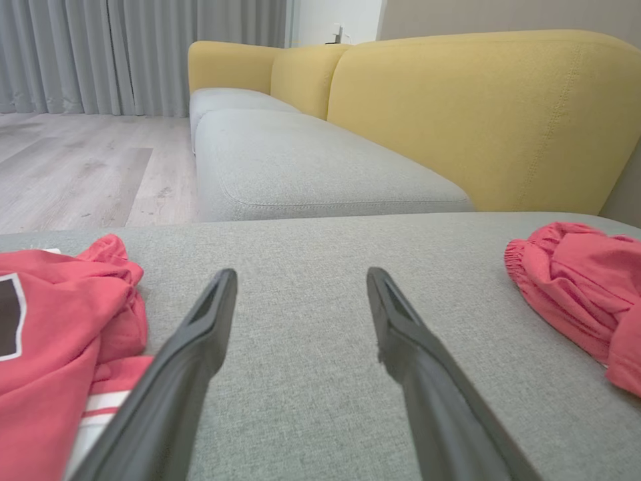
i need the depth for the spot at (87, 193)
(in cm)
133 centimetres
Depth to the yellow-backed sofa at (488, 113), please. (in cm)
75 centimetres
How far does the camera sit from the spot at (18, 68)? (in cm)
258 centimetres
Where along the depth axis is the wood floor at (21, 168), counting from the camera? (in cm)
152 centimetres
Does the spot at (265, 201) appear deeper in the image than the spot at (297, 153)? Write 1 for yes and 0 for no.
0
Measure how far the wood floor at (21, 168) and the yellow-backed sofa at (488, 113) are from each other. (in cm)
202 centimetres
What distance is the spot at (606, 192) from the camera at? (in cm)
77 centimetres
